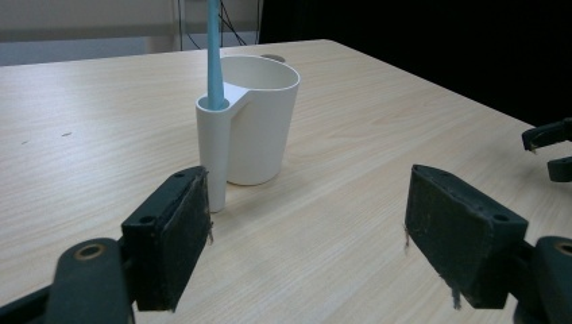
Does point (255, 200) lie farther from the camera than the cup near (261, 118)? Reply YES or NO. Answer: YES.
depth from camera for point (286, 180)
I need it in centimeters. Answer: Roughly 28.8 centimeters.
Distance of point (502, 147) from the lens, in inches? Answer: Roughly 16.5 inches.
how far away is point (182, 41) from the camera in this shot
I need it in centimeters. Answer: Roughly 163.0 centimeters.
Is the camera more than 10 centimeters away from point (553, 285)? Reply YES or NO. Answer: NO.
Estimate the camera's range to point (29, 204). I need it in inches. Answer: Roughly 8.7 inches.
